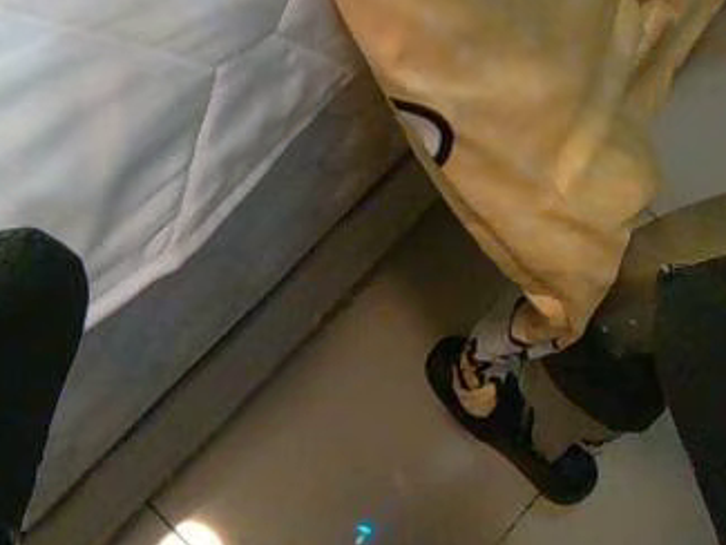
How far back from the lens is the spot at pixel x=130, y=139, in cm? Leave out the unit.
33.2
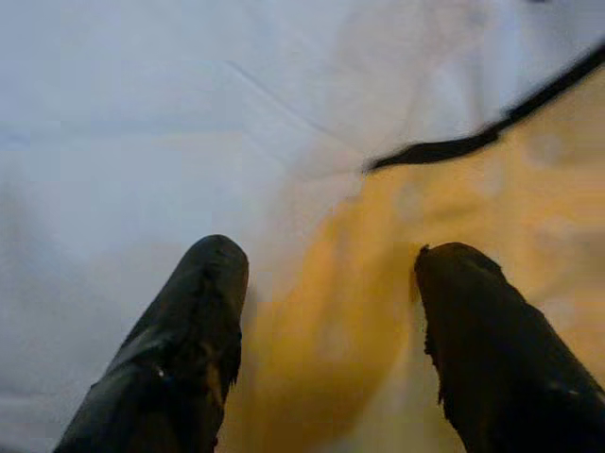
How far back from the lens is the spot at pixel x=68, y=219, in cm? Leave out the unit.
11.7
